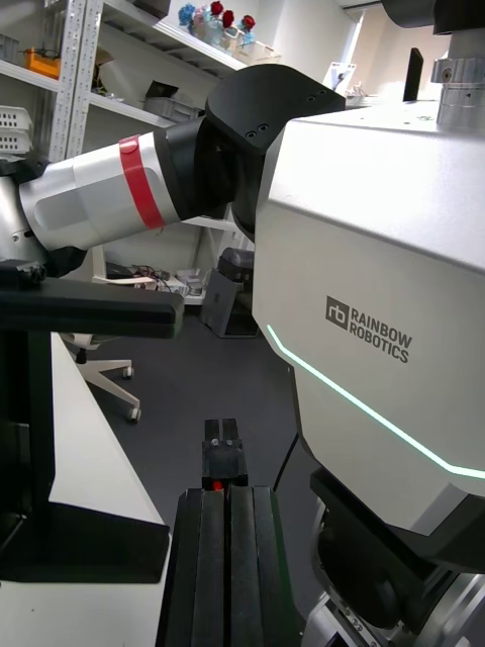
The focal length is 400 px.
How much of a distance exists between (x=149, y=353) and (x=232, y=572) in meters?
2.843

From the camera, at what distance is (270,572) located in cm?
7.9

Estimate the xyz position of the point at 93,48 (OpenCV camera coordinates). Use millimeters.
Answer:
(-882, -1662, 2375)

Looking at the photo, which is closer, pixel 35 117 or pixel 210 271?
pixel 35 117

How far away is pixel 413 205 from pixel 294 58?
3.605 meters

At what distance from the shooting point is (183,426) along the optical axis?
7.024 feet

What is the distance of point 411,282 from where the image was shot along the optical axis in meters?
0.184

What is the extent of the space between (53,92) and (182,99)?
981mm

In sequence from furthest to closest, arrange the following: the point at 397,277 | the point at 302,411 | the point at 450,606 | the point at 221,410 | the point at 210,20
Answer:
the point at 210,20 > the point at 221,410 > the point at 450,606 > the point at 302,411 > the point at 397,277

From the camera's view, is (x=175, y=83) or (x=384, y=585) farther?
(x=175, y=83)

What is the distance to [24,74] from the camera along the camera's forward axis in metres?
2.196

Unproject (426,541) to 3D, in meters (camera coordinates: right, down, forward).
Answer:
(0.125, 0.146, 0.261)

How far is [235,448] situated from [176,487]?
1.764m

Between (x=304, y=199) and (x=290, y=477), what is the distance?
2010mm

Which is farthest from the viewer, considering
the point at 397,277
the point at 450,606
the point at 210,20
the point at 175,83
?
the point at 175,83

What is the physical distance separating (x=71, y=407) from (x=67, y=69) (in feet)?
7.967

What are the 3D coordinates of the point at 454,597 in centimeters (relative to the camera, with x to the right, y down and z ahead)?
(20.2, 26.0, 36.8)

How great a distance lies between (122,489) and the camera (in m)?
0.580

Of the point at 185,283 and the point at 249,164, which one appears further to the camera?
the point at 185,283

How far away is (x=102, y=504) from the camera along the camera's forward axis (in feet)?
1.789

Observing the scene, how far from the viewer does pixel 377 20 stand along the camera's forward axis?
3318mm

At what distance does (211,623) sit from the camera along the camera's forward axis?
71mm

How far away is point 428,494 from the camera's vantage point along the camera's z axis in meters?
0.232
